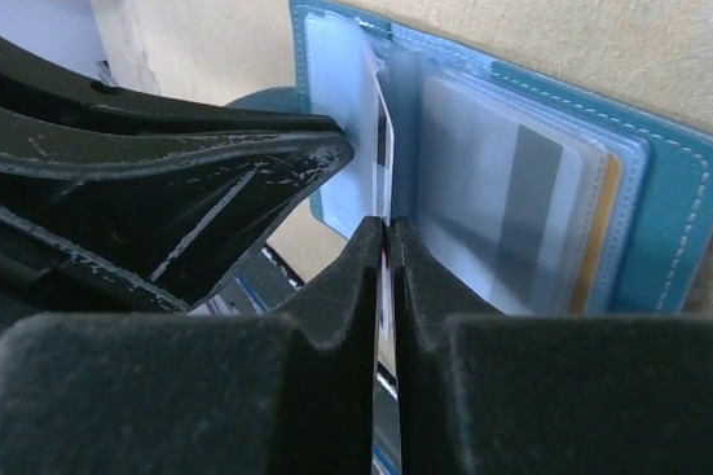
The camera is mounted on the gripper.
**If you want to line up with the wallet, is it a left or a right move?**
right

